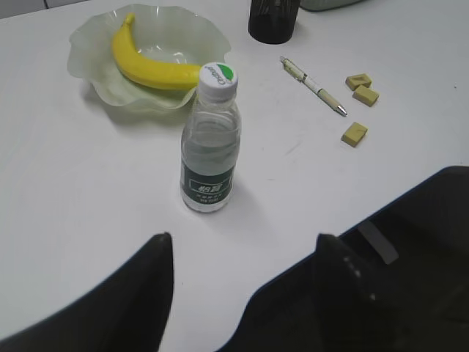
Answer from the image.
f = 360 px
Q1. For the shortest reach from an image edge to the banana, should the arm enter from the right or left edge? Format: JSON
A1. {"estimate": "left"}

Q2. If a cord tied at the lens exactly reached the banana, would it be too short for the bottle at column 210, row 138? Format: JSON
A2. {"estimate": "no"}

